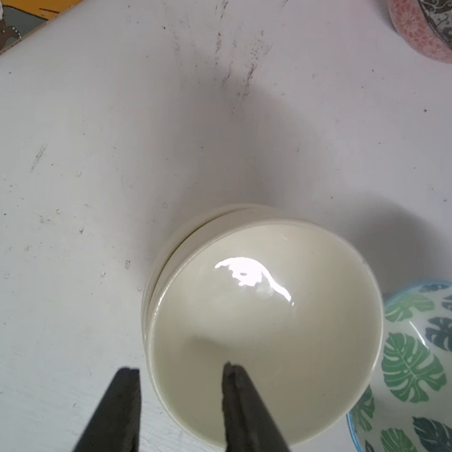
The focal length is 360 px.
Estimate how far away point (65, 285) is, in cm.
23.1
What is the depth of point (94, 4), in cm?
23.7
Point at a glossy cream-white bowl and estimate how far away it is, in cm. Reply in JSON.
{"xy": [265, 295], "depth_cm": 21.6}
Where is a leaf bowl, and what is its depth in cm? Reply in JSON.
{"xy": [423, 418], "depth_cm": 25.4}
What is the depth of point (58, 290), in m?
0.230
